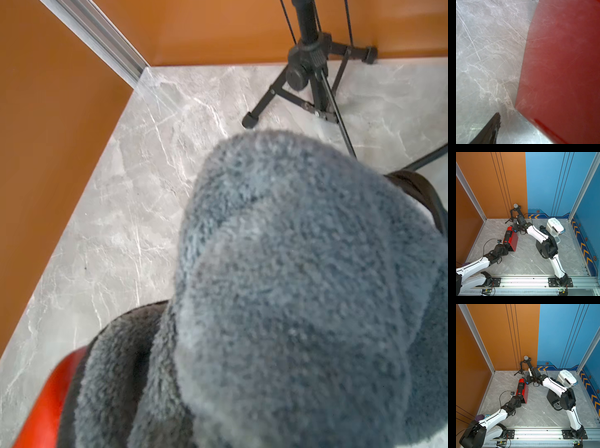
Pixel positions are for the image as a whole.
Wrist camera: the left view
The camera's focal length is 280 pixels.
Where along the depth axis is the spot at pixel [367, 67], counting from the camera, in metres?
Close to 0.294 m.
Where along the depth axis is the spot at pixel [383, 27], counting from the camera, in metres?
Close to 0.276 m.
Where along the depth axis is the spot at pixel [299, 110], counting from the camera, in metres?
Close to 0.325 m.
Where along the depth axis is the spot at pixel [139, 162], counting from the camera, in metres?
Close to 0.456 m.
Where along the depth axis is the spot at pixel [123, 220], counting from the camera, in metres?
Close to 0.432 m.
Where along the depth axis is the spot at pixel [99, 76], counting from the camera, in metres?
Close to 0.542 m.
